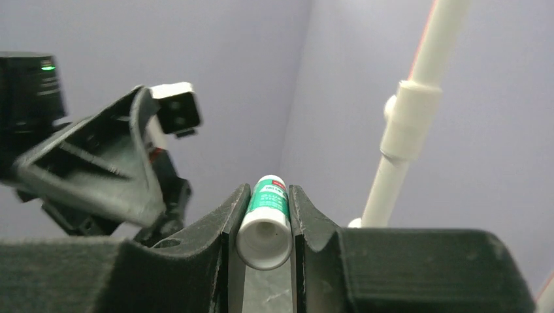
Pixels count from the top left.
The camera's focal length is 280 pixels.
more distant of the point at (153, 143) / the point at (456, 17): The point at (153, 143).
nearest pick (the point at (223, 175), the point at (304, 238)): The point at (304, 238).
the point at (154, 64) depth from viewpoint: 64.3 centimeters.
